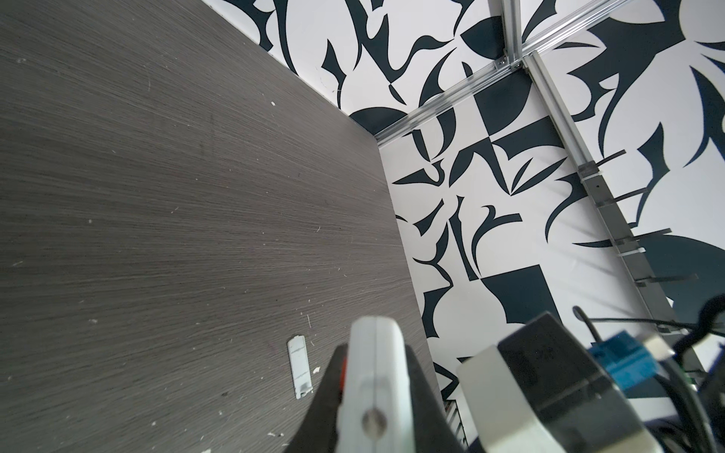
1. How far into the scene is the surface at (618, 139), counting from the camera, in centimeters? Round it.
54 centimeters.
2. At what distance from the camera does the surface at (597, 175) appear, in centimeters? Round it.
53 centimeters.
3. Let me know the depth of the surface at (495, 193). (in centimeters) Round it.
65 centimeters.
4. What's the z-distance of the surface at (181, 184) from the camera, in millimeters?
261 millimeters.
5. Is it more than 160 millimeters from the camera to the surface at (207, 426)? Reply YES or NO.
YES.
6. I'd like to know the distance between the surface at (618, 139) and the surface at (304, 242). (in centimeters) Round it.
68 centimeters.
